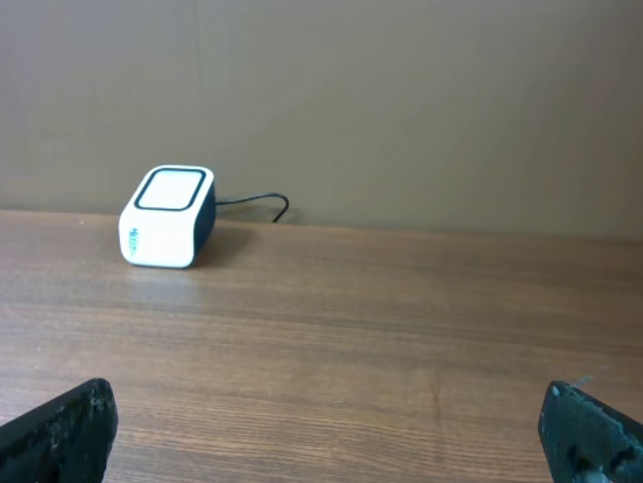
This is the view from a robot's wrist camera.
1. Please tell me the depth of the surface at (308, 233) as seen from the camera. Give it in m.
Somewhere near 0.610 m.
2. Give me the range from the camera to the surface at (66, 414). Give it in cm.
Somewhere near 7.8 cm.
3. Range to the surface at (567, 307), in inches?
The camera is 18.1 in from the surface at (567, 307).
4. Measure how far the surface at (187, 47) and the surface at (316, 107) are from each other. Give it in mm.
~178 mm
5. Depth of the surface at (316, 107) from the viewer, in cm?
Close to 57.1 cm.
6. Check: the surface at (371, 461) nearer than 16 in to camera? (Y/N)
Y
